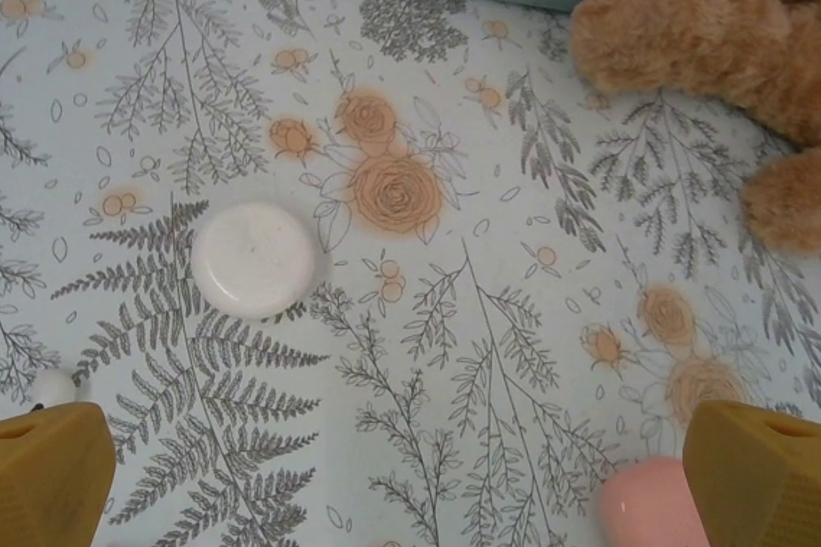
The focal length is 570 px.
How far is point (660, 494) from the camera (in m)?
0.219
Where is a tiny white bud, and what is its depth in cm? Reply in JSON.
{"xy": [51, 387], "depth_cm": 20.7}
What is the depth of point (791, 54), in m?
0.283
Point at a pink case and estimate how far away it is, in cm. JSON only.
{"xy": [650, 514], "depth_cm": 21.5}
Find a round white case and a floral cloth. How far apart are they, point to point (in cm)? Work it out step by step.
Round white case: pixel (254, 259), depth ≈ 23.1 cm
Floral cloth: pixel (510, 355), depth ≈ 25.1 cm
Offset in the image plane ≈ 11.6 cm
Depth offset = 25.1 - 23.1 = 2.0 cm
Distance = √(offset in the image plane² + depth offset²) = √(11.6² + 2.0²) = 11.8 cm
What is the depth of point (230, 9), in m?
0.295
